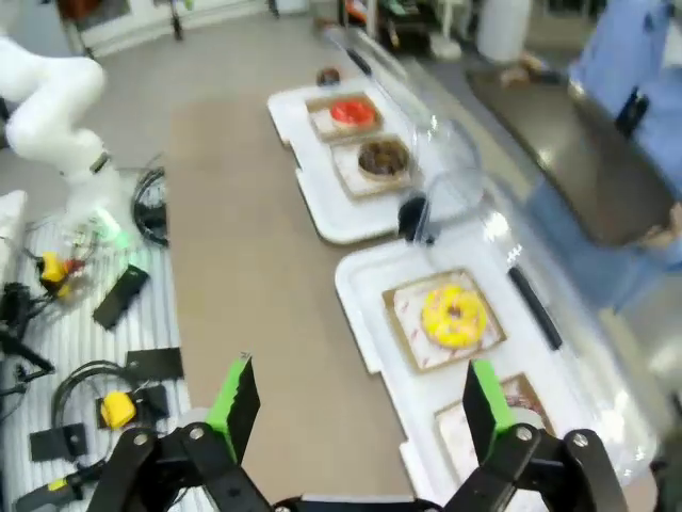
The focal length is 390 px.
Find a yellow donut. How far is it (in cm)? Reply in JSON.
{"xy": [453, 312], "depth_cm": 51.8}
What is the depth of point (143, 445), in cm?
9.5
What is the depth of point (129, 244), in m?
0.802
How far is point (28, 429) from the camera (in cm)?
53.8
